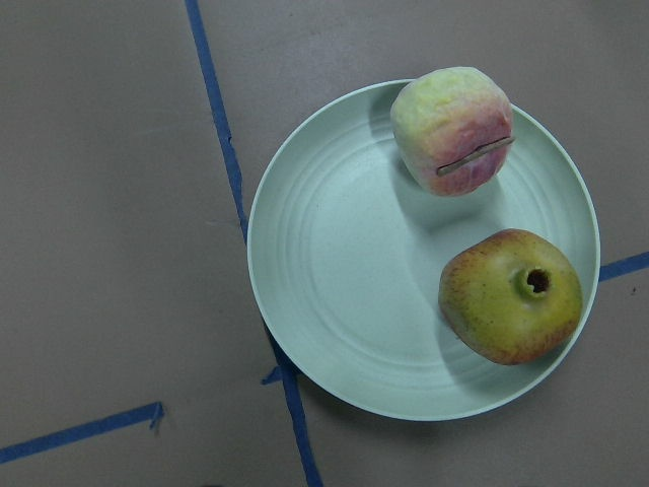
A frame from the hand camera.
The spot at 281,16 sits 380 mm from the camera.
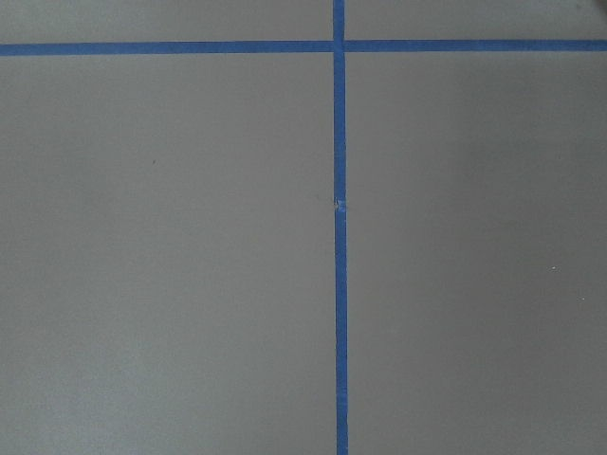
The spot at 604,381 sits 388 mm from the camera.
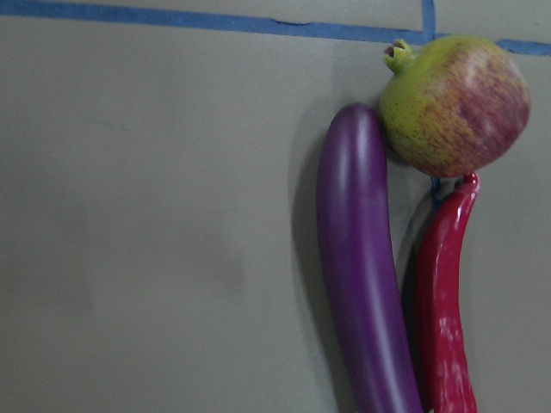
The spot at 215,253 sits 240 mm from the camera.
